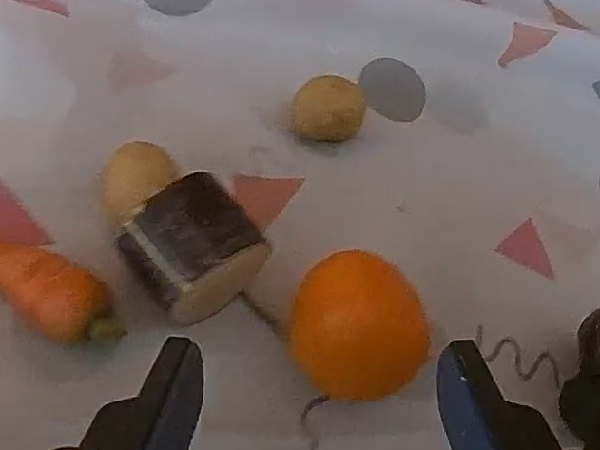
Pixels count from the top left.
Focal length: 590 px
Prompt: Teleop here, how wide is the orange so I can set the jaws?
Response: 3.5 cm.

Prompt: Please tell me the depth of the orange as seen from the camera.
Response: 13.9 cm.

